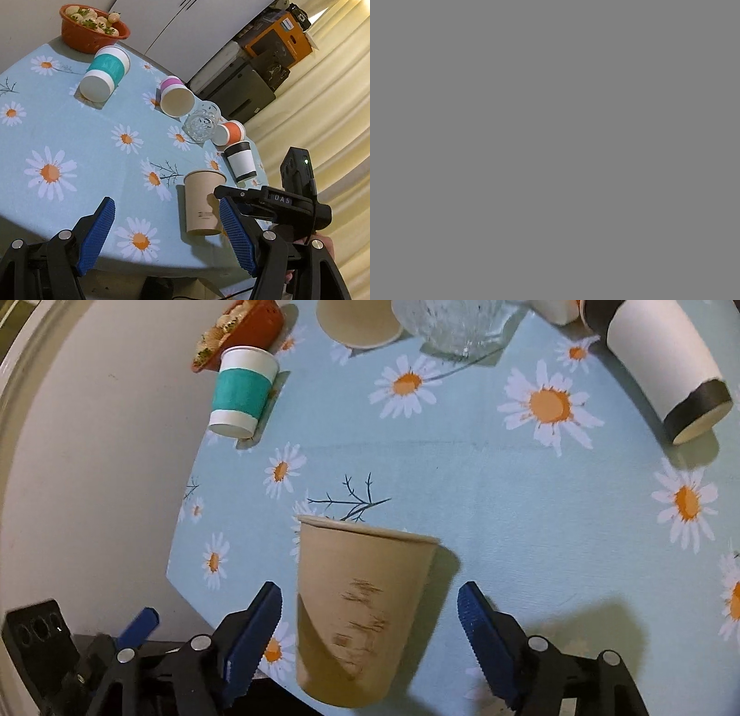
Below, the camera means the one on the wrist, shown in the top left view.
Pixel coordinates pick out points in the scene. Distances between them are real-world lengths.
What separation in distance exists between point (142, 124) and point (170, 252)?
22.3cm

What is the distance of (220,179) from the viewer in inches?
10.20

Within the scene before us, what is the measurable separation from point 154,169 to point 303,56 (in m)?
1.660

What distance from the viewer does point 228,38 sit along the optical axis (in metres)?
1.378

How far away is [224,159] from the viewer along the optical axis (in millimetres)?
472

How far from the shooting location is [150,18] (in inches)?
47.63

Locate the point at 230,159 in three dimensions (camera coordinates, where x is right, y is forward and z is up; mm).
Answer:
(118, 454, -24)

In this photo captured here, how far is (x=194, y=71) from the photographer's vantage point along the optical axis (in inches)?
64.14

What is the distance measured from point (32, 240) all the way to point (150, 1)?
1649mm

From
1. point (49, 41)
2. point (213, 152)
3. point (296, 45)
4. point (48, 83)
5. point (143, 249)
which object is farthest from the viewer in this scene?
point (296, 45)

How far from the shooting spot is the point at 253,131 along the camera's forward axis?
1.364 m

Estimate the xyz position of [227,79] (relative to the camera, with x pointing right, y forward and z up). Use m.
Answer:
(0.337, 1.299, 0.549)

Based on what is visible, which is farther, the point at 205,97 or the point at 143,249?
the point at 205,97

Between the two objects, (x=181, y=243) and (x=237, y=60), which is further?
(x=237, y=60)

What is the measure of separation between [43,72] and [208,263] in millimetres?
419

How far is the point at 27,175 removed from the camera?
0.136 meters

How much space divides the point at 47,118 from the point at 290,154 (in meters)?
0.359

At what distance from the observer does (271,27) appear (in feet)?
3.394

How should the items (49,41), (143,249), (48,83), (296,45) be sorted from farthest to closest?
(296,45) → (49,41) → (48,83) → (143,249)

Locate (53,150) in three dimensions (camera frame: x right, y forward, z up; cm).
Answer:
(-15.8, 17.6, 0.0)

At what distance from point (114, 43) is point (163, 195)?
331 millimetres

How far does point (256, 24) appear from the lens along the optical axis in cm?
119.3
